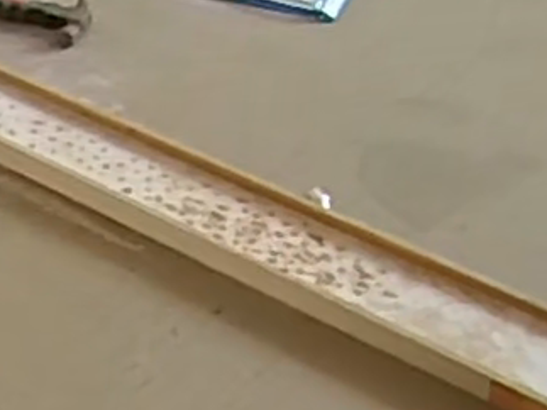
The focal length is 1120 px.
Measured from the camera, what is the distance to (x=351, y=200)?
1.168m

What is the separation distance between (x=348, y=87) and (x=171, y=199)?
29.4 cm

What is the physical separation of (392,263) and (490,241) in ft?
0.421

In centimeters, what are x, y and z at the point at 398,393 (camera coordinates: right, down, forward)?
(10.5, 15.8, 94.0)

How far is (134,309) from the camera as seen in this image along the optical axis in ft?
3.321

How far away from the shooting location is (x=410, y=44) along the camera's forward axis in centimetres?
135.4

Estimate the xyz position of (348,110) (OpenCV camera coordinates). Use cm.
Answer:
(8.3, -10.5, 126.4)

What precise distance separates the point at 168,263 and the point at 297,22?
45.9 centimetres

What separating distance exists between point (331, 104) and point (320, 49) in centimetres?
10.4

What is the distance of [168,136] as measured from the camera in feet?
3.968

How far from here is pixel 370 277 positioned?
3.384ft

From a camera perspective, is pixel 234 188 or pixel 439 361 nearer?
pixel 439 361

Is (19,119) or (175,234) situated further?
(19,119)

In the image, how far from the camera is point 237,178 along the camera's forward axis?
3.729 ft

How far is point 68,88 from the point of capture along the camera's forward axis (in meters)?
1.253

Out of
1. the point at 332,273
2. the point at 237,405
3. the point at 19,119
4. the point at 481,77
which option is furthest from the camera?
the point at 481,77

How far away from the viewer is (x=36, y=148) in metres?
1.158

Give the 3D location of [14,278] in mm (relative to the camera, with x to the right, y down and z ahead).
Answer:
(-241, 68, 1031)

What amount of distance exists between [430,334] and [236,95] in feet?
1.401

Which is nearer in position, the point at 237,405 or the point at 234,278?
the point at 237,405

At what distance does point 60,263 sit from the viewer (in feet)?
3.442

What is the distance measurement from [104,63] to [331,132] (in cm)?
28.3

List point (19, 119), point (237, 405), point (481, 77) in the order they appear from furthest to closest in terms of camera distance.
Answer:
point (481, 77) > point (19, 119) > point (237, 405)
